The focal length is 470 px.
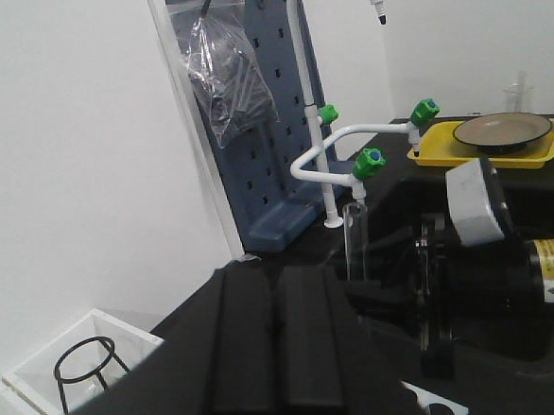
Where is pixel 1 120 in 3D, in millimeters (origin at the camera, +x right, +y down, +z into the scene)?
(-378, -119, 635)

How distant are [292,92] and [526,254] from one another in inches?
32.26

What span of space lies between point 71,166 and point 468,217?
23.69 inches

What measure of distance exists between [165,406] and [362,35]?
142.4cm

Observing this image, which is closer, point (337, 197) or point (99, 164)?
point (99, 164)

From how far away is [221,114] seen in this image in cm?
84.2

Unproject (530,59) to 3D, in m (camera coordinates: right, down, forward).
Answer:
(0.685, -0.402, 1.261)

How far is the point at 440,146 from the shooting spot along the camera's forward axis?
1.248m

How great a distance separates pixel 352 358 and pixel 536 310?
0.314 m

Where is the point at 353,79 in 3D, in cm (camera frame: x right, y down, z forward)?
(22.1, -37.2, 134.8)

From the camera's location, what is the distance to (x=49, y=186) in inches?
27.47

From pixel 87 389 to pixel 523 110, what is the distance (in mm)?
1238

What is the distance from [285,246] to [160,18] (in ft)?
1.648

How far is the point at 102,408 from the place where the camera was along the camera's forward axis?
0.069 metres

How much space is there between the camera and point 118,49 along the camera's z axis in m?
0.762

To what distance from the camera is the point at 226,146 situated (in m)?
0.935

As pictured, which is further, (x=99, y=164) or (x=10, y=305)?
(x=99, y=164)

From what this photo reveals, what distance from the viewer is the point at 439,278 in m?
0.343

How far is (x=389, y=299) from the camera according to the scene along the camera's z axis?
36.0 cm

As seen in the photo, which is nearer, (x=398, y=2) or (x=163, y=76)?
(x=163, y=76)

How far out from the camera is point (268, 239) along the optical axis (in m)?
0.976

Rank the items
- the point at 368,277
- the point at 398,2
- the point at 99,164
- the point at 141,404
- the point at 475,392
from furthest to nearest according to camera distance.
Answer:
the point at 398,2
the point at 99,164
the point at 475,392
the point at 368,277
the point at 141,404

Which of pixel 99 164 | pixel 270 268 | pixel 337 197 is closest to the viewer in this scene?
pixel 99 164
